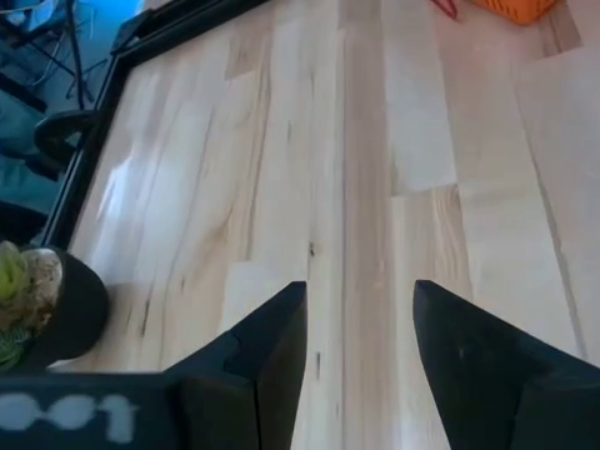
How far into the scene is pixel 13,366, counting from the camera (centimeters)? around 29.6 cm
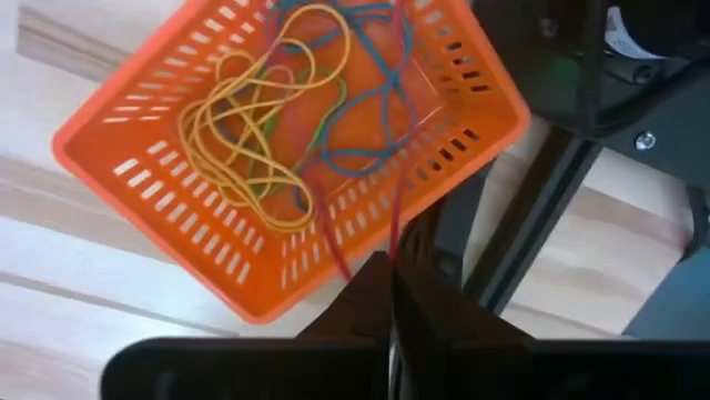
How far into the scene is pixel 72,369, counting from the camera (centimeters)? around 24.3 cm
